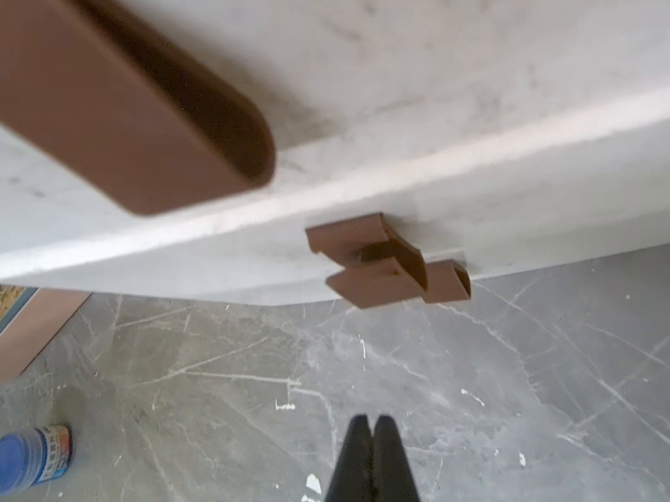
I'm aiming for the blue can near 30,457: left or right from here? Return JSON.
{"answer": "left"}
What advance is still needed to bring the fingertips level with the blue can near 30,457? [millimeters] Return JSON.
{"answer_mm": 102}
